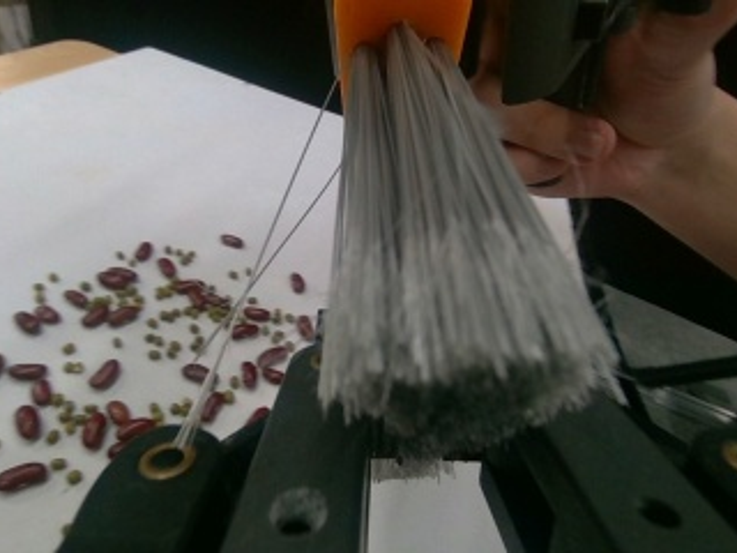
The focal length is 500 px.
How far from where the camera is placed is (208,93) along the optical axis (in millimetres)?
495

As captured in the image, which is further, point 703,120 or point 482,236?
point 703,120

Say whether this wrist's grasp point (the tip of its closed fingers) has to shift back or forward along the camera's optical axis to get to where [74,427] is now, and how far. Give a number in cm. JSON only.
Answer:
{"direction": "forward", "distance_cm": 9.3}

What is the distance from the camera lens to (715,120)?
0.21 meters

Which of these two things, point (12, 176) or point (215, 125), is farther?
point (215, 125)

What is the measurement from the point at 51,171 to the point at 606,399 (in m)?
0.38

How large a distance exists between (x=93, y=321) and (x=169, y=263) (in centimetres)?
5.7

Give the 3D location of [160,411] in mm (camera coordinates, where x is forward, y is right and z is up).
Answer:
(218, -92, -60)

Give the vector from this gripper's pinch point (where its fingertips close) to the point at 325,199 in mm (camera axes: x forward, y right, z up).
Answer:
(281, -40, 63)

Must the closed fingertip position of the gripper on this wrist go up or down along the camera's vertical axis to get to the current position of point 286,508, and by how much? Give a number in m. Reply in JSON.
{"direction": "down", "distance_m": 0.024}

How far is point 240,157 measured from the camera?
41.1 centimetres

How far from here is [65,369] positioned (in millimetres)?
223

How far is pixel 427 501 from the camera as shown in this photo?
219mm

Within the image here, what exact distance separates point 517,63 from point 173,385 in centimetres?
20.2

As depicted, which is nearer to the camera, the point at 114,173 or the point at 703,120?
the point at 703,120

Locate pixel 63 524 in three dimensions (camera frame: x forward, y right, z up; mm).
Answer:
(177, -111, -90)

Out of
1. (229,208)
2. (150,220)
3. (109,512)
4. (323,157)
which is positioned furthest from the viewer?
(323,157)

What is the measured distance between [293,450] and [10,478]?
0.584 feet

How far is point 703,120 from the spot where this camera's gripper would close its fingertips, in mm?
170

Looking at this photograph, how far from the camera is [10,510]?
6.94 inches

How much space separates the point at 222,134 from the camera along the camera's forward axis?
17.18 inches

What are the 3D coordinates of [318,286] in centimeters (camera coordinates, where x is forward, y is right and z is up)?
(31.2, -3.1, -0.6)

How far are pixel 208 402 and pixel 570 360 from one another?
20.4cm

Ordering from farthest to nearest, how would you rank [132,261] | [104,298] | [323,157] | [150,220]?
[323,157] → [150,220] → [132,261] → [104,298]

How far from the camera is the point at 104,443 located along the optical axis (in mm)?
203

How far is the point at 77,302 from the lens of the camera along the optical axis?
9.96 inches

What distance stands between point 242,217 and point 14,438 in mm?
194
